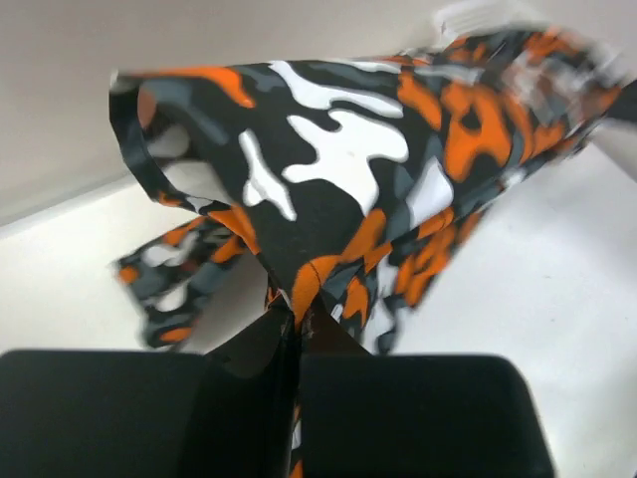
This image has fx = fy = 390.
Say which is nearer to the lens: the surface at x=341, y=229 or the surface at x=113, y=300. surface at x=341, y=229
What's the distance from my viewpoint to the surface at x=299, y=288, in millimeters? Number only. 114
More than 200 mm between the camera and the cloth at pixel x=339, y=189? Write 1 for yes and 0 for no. 0
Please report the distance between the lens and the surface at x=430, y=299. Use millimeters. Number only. 552
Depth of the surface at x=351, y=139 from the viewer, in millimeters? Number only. 145
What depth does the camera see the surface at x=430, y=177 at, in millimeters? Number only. 164
